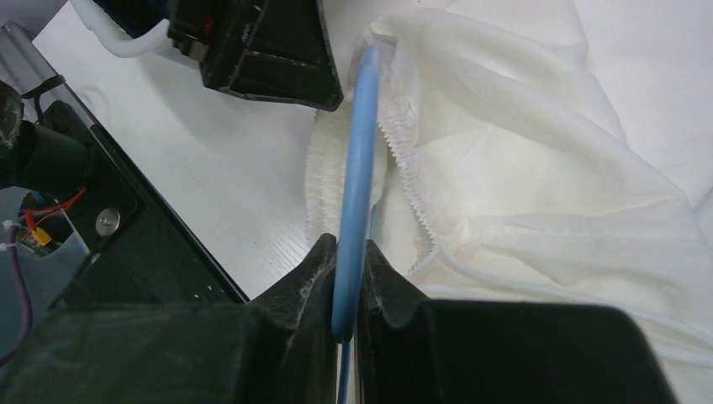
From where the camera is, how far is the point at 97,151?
1.271 ft

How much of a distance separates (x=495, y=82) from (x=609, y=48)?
0.332 ft

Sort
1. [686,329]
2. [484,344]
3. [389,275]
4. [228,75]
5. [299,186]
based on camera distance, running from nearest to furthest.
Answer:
[484,344], [389,275], [228,75], [686,329], [299,186]

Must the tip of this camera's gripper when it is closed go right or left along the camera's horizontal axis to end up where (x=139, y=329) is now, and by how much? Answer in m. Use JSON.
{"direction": "left", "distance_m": 0.017}

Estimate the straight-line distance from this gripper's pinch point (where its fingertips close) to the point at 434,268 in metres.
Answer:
0.124

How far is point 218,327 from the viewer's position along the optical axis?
3.2 centimetres

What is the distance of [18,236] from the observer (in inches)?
15.63

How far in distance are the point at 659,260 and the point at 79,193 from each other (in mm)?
498

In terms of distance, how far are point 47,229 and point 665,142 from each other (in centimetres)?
56.2

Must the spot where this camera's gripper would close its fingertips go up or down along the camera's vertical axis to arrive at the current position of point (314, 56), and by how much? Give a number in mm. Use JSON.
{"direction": "up", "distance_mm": 94}

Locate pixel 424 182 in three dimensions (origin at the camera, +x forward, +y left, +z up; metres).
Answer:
(0.270, -0.052, 0.014)

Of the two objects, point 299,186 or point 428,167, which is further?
point 299,186

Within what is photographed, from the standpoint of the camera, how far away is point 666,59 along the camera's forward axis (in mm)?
263

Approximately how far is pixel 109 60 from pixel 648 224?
0.551 metres

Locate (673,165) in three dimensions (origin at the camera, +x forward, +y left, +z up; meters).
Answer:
(0.246, -0.219, 0.024)

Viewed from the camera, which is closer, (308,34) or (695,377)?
(308,34)

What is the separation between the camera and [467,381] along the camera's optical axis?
0.029 metres

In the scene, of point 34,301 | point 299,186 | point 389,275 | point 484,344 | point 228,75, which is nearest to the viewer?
point 484,344

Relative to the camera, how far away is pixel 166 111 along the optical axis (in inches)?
15.23

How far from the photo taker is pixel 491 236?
0.248 meters

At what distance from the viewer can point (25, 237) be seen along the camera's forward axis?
385 mm

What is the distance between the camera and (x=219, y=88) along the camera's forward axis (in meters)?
0.172

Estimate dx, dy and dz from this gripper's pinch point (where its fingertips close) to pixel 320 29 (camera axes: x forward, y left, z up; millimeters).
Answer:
(33, 14, 104)

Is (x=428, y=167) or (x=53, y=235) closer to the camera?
(x=428, y=167)

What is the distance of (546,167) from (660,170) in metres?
0.076

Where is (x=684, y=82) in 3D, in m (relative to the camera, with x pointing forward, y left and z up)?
(0.256, -0.236, 0.084)

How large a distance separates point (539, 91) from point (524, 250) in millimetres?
113
